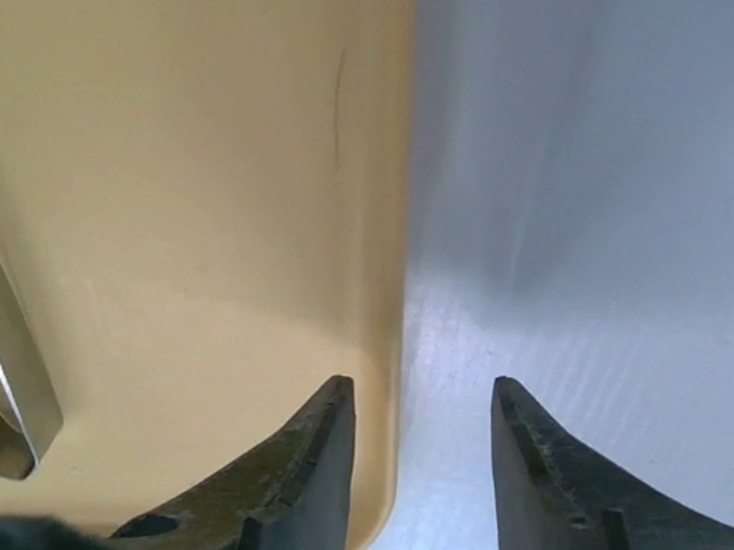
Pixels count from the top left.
- Euclidean distance the surface at 50,379 to the surface at 643,360: 14.5 centimeters.
- depth excess of the surface at 50,379 over the surface at 664,21: 4.3 centimeters.
- viewer distance to the surface at 518,424: 11.0 centimeters.
